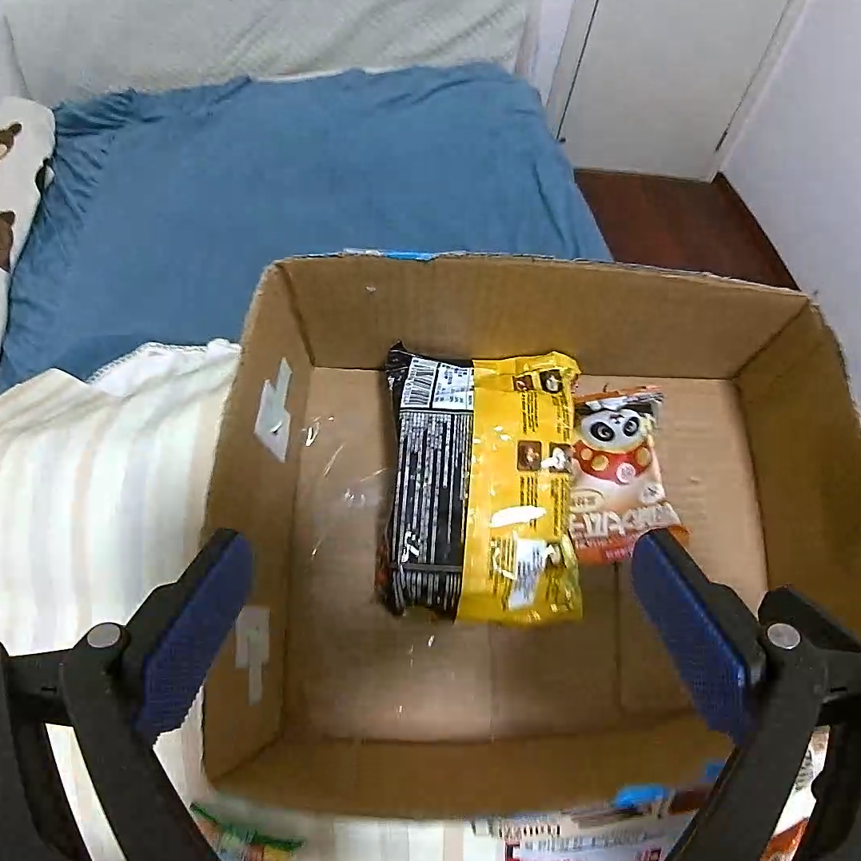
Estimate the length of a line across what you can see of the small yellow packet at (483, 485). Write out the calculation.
Actual size ≈ 14.8 cm
Opposite edges: (478, 621), (488, 360)
Size in pixels = sqrt((488 - 478)^2 + (621 - 360)^2) = 261 px
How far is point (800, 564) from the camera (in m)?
0.236
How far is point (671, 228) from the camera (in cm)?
163.7
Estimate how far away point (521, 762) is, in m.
0.188
